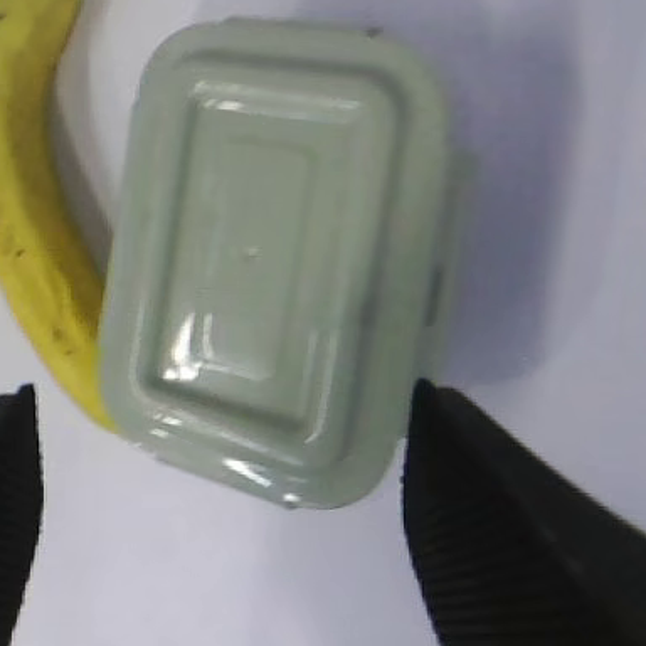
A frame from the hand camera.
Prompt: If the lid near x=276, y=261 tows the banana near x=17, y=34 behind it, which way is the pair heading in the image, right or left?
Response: right

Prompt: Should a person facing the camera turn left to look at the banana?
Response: no

